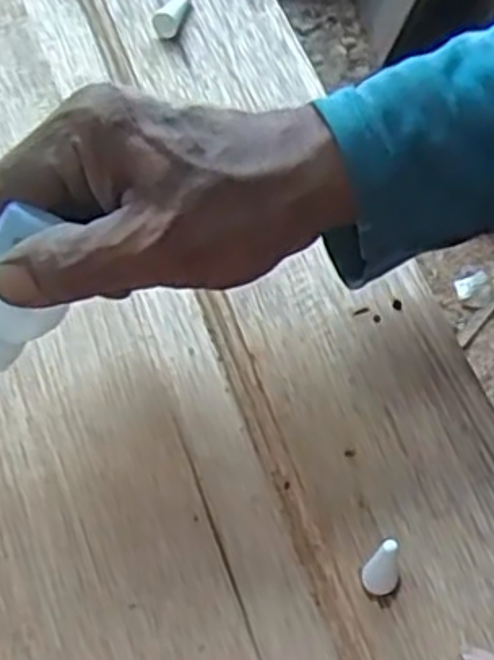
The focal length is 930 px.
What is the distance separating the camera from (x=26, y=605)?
0.36 metres

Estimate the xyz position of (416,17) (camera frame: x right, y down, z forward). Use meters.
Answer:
(0.310, -0.561, 1.762)

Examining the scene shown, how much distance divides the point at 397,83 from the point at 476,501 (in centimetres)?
16.9

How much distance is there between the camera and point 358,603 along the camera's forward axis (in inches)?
14.14

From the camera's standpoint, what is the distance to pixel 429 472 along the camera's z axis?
392 millimetres

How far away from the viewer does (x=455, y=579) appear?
0.36 m

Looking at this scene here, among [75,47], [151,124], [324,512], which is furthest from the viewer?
[75,47]

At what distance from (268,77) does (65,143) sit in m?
0.22

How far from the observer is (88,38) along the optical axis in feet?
1.88

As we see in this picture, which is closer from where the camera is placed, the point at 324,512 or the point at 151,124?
the point at 151,124

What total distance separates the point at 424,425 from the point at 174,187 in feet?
0.51

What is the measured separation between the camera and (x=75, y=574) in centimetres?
36.7

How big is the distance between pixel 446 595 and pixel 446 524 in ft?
0.10

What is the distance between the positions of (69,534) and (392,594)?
0.441 ft

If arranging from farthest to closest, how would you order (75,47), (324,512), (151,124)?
(75,47), (324,512), (151,124)

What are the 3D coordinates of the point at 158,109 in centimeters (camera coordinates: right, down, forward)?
(-3.0, -7.6, 34.0)

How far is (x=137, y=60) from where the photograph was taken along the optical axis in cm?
54.2

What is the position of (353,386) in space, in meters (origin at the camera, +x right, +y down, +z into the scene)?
(0.048, 0.026, 0.417)

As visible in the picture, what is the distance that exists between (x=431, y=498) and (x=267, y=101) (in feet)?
0.80

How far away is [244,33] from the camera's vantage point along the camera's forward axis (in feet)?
1.81

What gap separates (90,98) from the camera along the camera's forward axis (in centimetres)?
34.0

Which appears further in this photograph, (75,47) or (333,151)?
(75,47)
